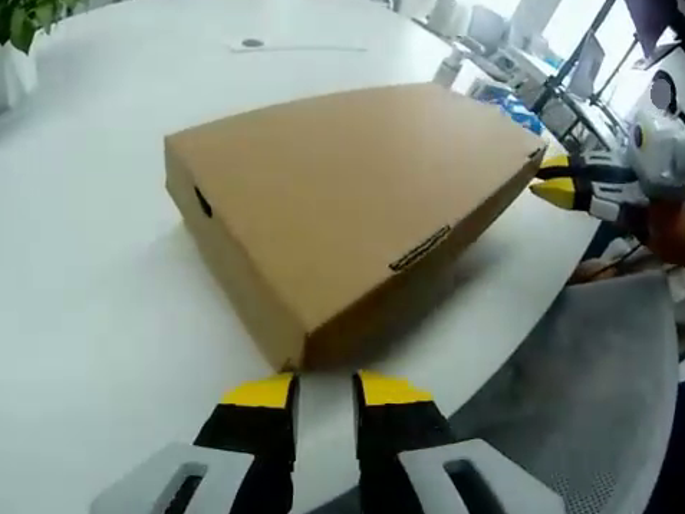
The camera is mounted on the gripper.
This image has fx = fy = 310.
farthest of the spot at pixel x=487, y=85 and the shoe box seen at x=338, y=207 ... the spot at pixel x=487, y=85
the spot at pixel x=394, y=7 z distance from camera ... 263.2 cm
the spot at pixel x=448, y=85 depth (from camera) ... 42.5 cm
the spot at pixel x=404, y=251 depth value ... 11.9 cm
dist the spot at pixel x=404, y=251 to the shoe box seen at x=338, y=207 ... 3.4 cm
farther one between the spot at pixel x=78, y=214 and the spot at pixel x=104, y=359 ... the spot at pixel x=78, y=214
